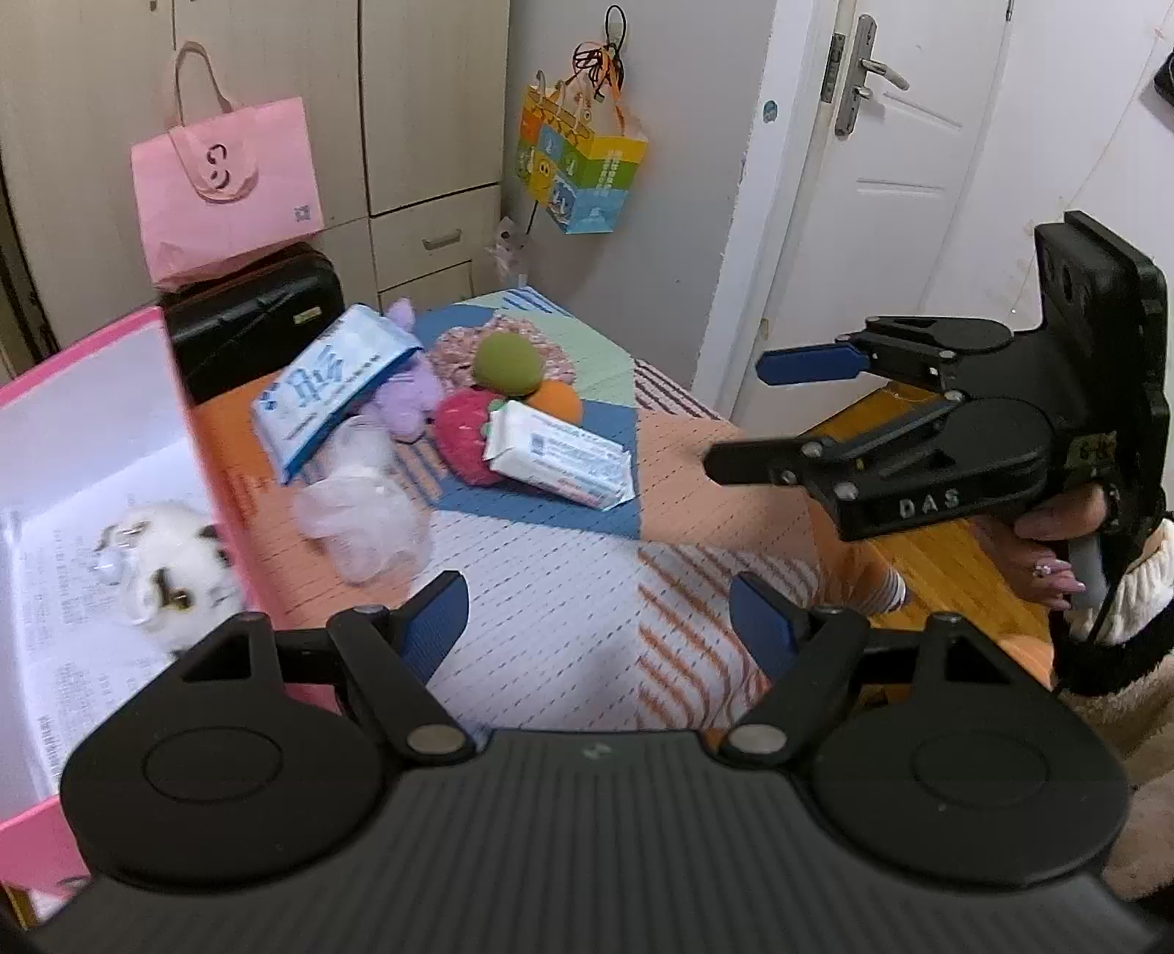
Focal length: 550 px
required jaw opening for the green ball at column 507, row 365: 4.7 cm
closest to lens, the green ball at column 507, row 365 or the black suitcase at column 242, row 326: the green ball
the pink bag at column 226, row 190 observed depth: 65.7 cm
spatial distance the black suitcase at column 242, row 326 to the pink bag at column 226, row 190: 23.2 cm
